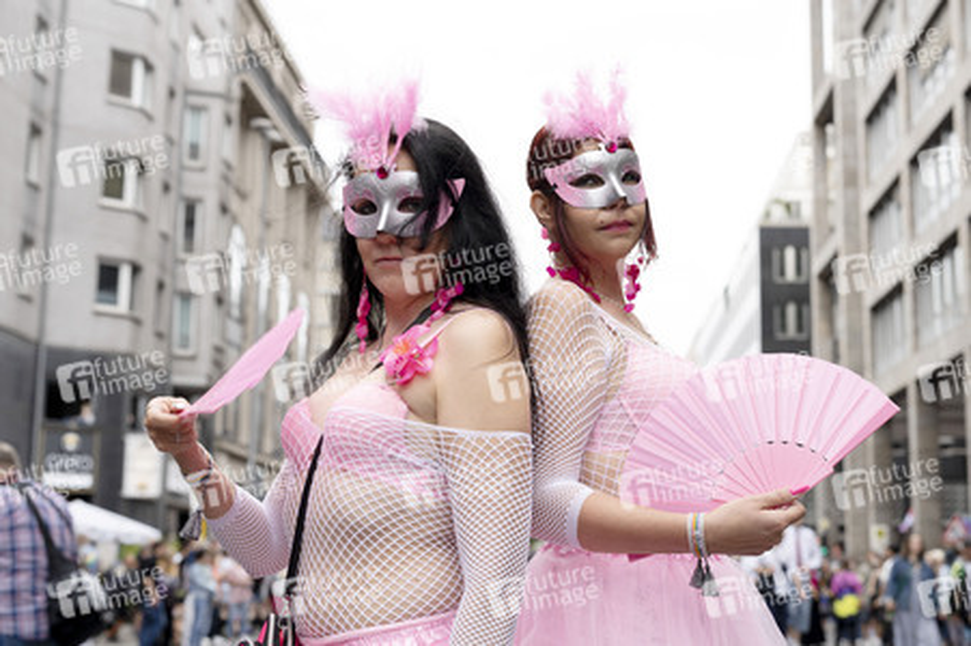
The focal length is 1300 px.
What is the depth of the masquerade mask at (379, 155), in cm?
160.0
